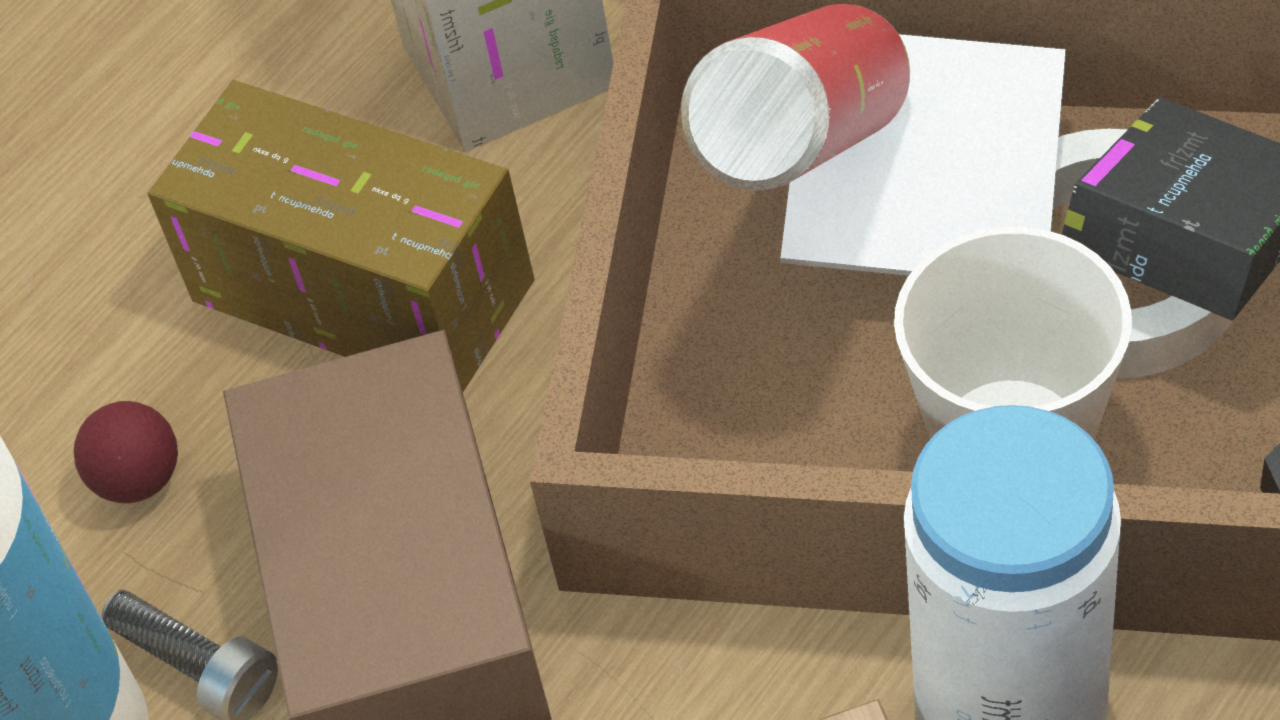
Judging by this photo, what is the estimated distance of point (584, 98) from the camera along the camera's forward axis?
3.658 feet

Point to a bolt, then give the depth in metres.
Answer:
(215, 667), 0.937 metres

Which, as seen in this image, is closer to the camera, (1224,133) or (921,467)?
(921,467)

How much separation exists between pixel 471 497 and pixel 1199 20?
1.144ft

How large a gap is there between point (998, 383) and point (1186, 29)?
0.543 ft

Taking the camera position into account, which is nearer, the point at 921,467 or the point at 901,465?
the point at 921,467

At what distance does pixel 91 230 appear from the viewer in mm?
1105

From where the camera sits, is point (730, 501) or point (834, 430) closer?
point (730, 501)

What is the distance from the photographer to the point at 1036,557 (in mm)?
790

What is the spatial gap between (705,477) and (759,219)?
18.7cm

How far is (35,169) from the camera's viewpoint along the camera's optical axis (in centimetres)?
112.9

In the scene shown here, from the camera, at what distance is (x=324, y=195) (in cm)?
100.6

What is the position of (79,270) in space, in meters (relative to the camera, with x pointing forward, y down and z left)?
(1.093, -0.038, 0.236)

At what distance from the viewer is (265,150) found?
1023 millimetres

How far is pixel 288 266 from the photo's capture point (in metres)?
1.011

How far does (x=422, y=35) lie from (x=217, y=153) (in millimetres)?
108

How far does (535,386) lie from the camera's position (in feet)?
3.382

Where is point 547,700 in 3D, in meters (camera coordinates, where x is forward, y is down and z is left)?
(0.947, 0.124, 0.034)
